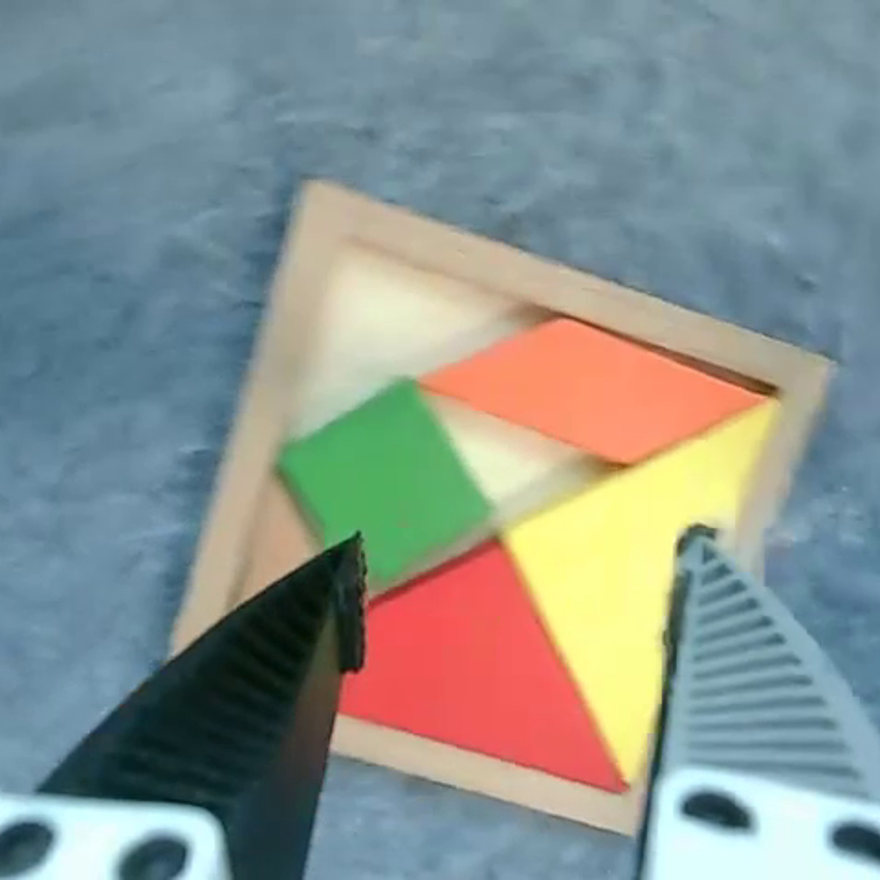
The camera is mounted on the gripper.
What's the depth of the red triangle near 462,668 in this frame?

18.7 centimetres.

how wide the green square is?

3.4 centimetres.

